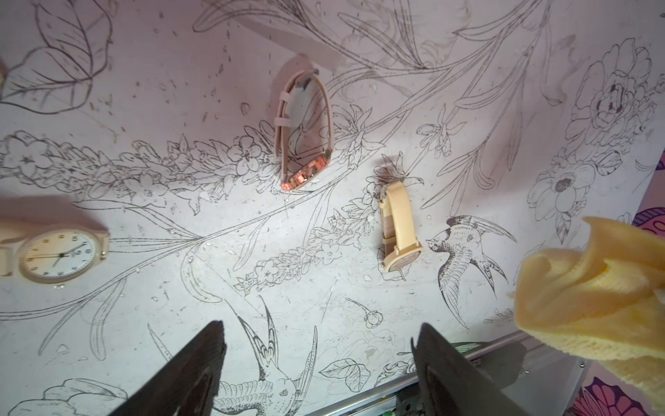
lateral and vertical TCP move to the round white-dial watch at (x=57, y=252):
Left 5.5 in and up 0.4 in.
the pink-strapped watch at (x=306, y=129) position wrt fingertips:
Left 0.4 in, up 2.3 in and forward 3.9 in.
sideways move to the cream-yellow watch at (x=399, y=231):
Right 2.3 in.
